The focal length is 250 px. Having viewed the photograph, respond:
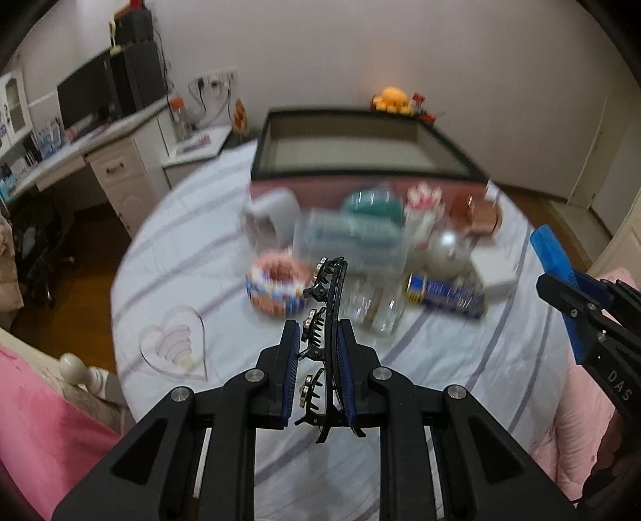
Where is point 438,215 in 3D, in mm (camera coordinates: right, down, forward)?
(131, -51, 235)

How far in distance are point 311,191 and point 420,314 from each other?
0.515 ft

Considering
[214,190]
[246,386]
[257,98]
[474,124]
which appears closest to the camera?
[246,386]

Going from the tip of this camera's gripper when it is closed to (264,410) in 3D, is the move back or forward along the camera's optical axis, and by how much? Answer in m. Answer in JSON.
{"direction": "back", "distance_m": 0.067}

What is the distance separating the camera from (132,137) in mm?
695

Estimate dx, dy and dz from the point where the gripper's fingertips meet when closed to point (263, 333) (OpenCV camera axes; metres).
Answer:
(-0.038, 0.017, 0.047)

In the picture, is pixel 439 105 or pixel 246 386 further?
pixel 439 105

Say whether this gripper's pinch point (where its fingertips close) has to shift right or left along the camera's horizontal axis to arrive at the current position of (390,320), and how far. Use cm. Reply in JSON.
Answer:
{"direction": "right", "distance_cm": 6.0}

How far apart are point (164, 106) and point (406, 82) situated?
1329mm

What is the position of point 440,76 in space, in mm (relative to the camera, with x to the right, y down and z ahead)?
(754, -1118, 1014)

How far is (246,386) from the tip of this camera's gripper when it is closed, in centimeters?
6.5

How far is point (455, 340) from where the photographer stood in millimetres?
170

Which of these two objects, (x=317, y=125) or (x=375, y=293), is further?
(x=317, y=125)

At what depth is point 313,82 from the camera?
1.073 m

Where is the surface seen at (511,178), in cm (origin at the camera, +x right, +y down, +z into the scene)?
(176.4, -75.9, 157.9)

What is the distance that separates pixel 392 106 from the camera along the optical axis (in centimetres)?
102.7

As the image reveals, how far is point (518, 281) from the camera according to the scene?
0.203 metres

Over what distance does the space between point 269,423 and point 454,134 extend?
185.0cm

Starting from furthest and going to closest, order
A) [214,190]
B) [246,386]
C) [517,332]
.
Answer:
1. [214,190]
2. [517,332]
3. [246,386]

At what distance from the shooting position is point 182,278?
0.685 feet

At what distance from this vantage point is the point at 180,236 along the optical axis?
0.801 feet

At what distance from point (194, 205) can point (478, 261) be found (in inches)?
12.99

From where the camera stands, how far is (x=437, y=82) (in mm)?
1048

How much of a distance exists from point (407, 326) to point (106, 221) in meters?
2.088

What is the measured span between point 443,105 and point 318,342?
1.686 m

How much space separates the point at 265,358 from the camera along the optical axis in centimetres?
8.8

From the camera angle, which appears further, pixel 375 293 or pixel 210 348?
pixel 375 293
